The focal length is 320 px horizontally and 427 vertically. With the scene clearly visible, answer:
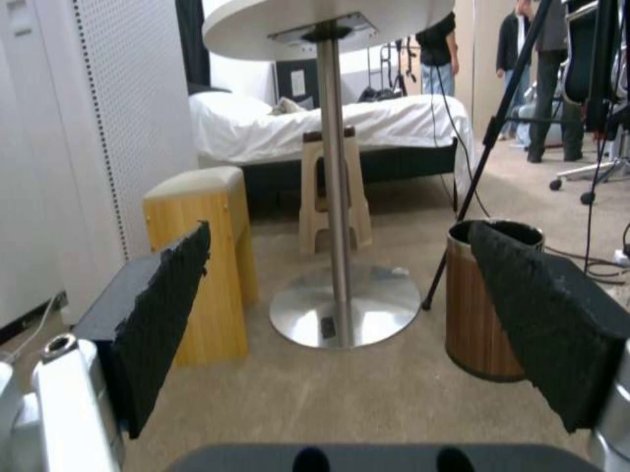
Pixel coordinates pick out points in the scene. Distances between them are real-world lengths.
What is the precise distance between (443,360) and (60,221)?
132.4cm

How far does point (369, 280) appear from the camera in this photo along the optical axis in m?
1.338

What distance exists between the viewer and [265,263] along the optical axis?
1.625 metres

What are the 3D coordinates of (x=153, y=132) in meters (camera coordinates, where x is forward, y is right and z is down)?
(1.308, -0.669, -0.324)

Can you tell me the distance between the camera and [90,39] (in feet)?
3.391

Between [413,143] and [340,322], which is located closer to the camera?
[340,322]

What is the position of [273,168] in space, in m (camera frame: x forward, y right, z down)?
(1.828, -0.241, -0.294)

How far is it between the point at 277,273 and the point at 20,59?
42.32 inches

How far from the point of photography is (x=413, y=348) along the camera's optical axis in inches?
36.49

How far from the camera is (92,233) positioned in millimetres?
1117

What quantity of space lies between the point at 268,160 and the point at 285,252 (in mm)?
400

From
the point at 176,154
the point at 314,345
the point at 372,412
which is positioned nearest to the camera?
the point at 372,412

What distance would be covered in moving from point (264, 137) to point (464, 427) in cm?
146.9

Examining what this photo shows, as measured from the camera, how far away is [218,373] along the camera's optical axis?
3.068 ft

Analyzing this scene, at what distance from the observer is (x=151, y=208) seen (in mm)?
901

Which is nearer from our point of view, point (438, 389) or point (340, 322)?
point (438, 389)

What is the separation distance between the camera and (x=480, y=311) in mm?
763

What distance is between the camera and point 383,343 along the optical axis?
3.173 ft

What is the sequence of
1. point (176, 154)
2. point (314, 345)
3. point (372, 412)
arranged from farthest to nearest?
1. point (176, 154)
2. point (314, 345)
3. point (372, 412)

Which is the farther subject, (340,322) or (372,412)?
(340,322)

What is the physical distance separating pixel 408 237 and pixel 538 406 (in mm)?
1103

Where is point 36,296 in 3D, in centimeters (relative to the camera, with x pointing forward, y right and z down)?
(130.3, -115.3, 18.6)

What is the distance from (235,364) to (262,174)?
1.048 m
